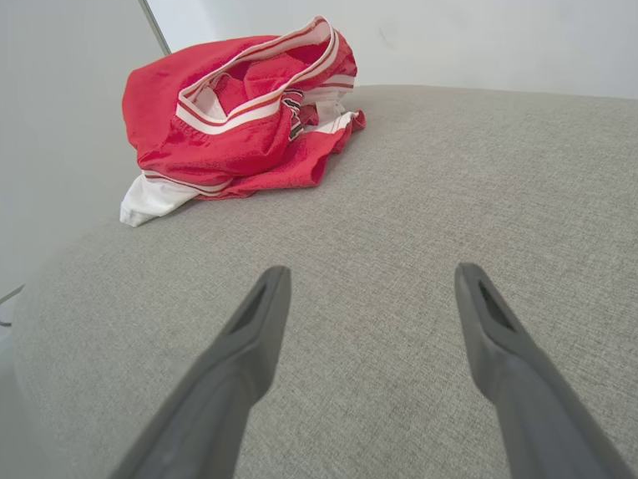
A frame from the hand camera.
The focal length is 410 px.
(1) What is the depth value of the spot at pixel [562, 347] (inches)? No need to be exact.
Solution: 6 inches
(2) When you look at this picture and think about how far things are from the camera, which would you say is nearer, the spot at pixel [28, 378] or the spot at pixel [533, 73]?
Solution: The spot at pixel [28, 378]
(3) Let me know the depth of the spot at pixel [198, 216]. In inches, please. No need to be exact.
Solution: 15 inches
(4) So which is further, the spot at pixel [356, 237] or the spot at pixel [242, 133]?
Solution: The spot at pixel [242, 133]
(5) Report the depth value at the spot at pixel [427, 361]. In inches, please. No need to be exact.
Solution: 7 inches
